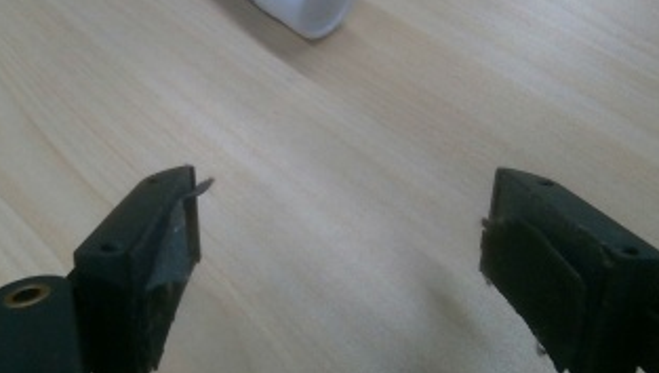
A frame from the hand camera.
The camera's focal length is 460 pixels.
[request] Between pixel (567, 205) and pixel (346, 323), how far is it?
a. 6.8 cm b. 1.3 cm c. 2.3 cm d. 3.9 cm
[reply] a
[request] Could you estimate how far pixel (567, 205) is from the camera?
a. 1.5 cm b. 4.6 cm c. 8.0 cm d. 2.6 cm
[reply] c
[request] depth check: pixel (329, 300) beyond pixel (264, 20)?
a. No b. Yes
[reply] a
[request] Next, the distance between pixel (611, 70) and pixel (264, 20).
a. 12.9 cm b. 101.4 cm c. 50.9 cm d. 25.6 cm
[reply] a
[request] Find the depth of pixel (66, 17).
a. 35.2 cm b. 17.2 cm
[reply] b
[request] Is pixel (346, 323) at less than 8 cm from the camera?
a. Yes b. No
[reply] b
